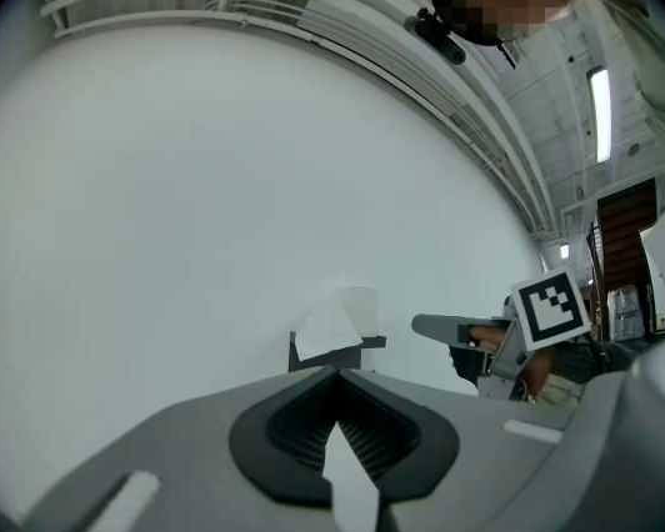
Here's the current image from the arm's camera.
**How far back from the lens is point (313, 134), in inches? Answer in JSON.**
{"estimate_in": 22.1}

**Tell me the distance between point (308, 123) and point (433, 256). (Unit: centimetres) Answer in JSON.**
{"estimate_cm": 63.4}

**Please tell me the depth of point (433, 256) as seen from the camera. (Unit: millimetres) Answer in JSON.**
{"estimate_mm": 608}

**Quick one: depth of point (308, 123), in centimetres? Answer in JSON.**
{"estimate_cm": 57.0}

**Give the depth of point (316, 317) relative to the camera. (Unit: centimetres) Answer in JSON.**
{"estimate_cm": 39.2}

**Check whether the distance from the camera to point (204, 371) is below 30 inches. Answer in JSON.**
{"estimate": true}

